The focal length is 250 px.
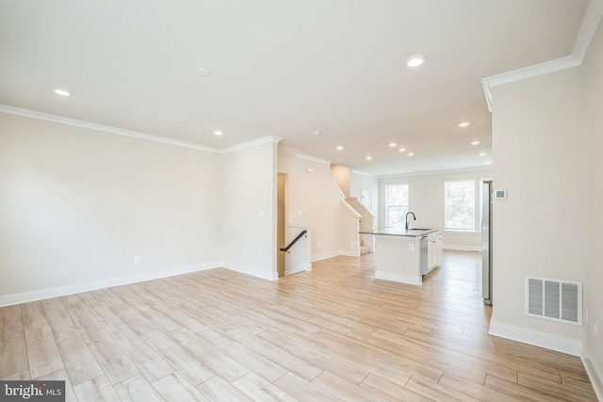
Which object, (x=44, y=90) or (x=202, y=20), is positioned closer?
(x=202, y=20)

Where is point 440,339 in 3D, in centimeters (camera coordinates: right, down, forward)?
(150, 149, 268)

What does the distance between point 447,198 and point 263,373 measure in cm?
926

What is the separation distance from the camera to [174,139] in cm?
531

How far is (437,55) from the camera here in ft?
7.71

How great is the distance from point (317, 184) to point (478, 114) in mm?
4093

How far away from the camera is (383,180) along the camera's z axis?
35.5 feet

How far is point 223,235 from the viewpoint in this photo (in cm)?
609

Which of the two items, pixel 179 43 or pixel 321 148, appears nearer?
pixel 179 43

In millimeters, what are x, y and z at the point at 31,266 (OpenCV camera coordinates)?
(-4102, 1002, 3768)

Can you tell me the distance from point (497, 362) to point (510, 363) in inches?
3.8

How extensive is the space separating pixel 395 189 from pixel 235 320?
30.0 feet

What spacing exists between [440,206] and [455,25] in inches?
332

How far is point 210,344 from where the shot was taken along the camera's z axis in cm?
259

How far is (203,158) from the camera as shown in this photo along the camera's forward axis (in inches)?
231

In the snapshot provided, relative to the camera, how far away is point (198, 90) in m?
3.09

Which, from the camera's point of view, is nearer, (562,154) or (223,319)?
(562,154)

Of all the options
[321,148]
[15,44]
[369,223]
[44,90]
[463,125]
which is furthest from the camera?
[369,223]

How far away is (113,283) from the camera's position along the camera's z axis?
4488mm

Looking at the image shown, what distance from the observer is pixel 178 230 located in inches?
211

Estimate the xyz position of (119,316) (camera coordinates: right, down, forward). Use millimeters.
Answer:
(-2382, 1514, 3238)

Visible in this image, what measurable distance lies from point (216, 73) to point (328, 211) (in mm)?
5329

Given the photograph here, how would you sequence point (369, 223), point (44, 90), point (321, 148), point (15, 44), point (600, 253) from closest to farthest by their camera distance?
point (600, 253), point (15, 44), point (44, 90), point (321, 148), point (369, 223)
